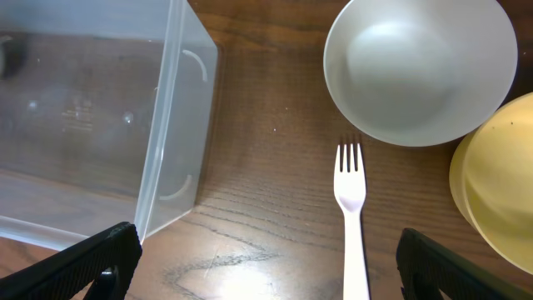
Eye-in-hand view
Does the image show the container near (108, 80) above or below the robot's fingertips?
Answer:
above
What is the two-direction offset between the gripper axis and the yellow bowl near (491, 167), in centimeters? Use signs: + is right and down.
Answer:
(17.6, 2.9)
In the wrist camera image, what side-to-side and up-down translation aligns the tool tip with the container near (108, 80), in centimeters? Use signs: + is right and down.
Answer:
(-16.0, -2.1)
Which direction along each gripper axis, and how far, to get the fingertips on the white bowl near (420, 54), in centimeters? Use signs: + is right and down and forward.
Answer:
(12.9, -5.0, 16.3)
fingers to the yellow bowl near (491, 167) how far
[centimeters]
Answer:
21.1
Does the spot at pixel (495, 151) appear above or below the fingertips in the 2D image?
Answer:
above
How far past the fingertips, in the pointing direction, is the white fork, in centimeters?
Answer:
12.1
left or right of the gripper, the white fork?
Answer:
right
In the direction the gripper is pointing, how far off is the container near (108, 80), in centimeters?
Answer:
20.5
